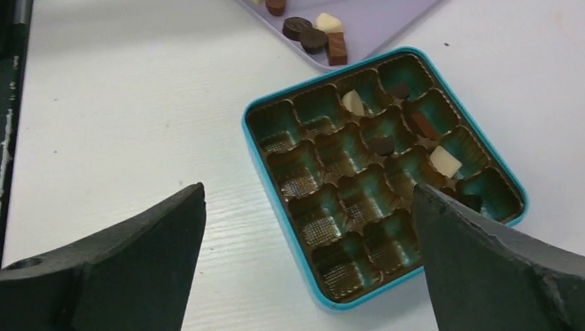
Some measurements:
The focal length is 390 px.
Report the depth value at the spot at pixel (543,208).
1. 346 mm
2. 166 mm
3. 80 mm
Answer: 1.
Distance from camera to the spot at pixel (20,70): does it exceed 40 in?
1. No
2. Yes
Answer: 1.
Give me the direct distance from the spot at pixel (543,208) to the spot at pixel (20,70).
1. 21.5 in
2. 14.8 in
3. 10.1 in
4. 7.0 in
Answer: 1.
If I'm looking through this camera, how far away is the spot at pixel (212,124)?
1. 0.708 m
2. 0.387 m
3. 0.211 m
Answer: 2.
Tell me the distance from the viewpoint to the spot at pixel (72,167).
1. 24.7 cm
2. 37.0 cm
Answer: 2.
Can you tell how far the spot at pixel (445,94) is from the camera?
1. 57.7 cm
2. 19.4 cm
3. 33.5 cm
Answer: 3.
